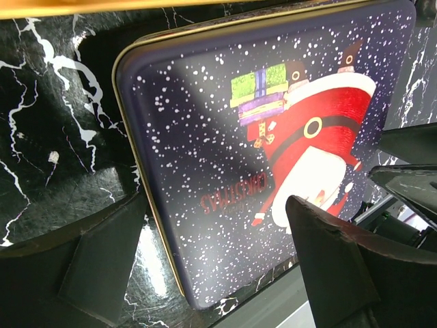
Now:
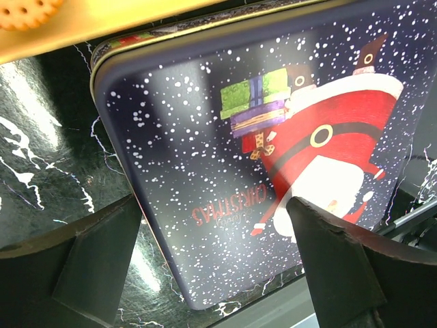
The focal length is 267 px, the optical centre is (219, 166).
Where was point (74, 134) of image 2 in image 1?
hidden
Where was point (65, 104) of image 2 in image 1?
hidden
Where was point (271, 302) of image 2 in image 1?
[262, 299]
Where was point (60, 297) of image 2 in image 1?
on the gripper
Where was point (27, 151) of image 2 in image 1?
[98, 106]
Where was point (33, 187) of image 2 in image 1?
[92, 147]
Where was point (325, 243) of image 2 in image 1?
on the gripper
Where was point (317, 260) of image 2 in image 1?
on the gripper
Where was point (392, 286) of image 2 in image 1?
on the gripper
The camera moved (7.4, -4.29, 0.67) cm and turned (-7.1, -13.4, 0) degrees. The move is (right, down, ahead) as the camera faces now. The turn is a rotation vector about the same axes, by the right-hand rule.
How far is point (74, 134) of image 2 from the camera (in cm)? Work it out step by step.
Same point in image 1: hidden, so can't triangulate
Depth ≈ 15.1 cm
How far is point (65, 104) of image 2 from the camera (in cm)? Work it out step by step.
Same point in image 1: hidden, so can't triangulate
Depth ≈ 14.1 cm
